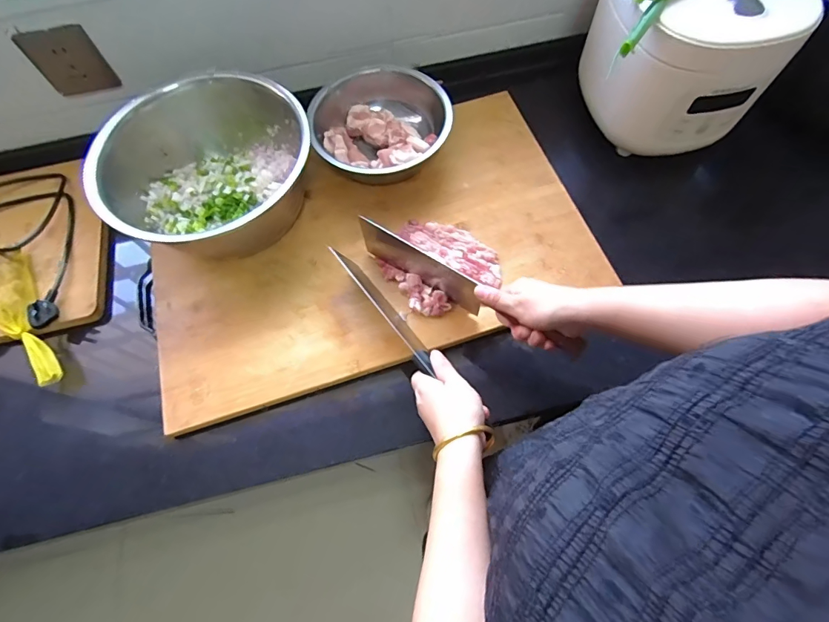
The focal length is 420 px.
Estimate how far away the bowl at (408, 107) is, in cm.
63.3
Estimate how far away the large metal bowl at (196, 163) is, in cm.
57.8
